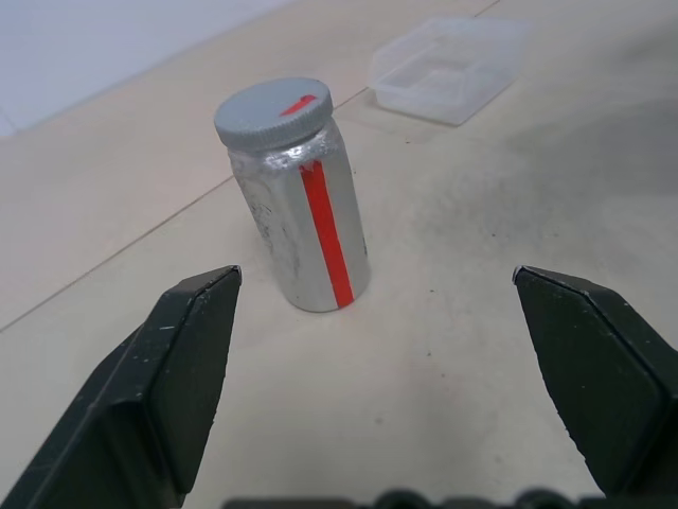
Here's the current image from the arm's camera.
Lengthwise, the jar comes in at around twelve centimetres.
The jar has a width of five centimetres.
